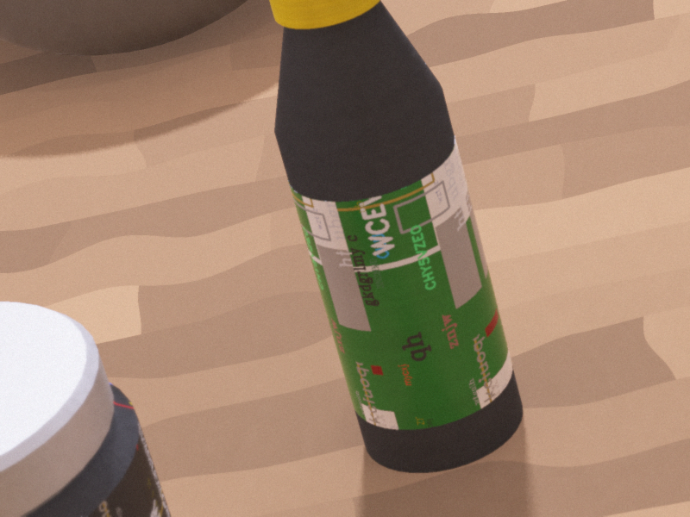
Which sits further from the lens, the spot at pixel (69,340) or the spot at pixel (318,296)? spot at pixel (318,296)
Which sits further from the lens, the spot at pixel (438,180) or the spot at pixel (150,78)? spot at pixel (150,78)
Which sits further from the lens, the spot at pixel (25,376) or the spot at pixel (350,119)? spot at pixel (350,119)
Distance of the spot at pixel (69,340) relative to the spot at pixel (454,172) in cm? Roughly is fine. 19
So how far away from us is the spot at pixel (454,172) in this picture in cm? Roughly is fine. 71
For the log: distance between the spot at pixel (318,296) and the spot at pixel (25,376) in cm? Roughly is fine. 31
